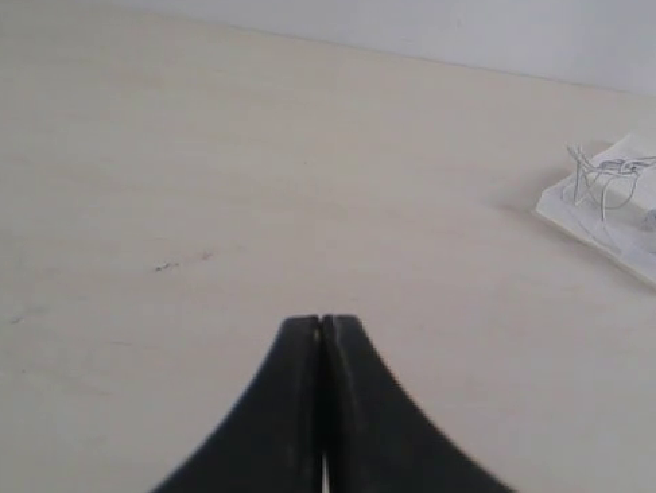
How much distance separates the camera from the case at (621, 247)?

19.1 inches.

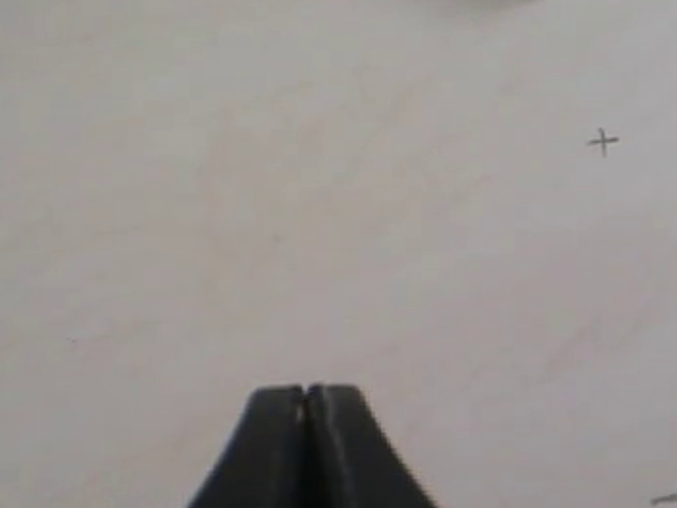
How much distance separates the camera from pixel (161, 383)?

10.2 inches.

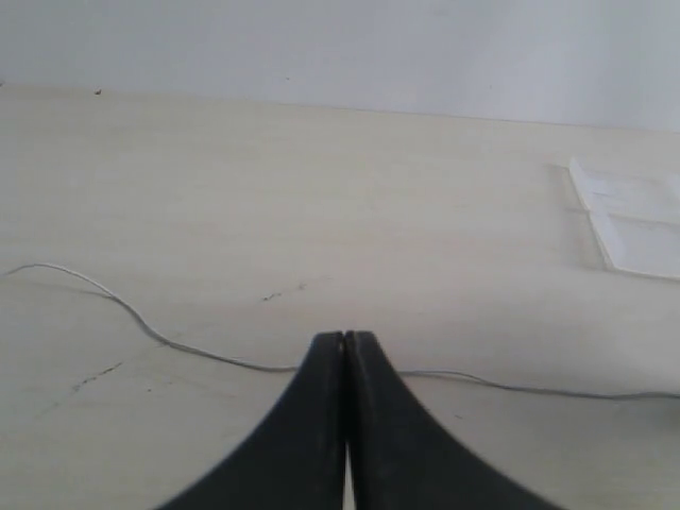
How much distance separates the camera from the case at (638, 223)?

19.8 inches.

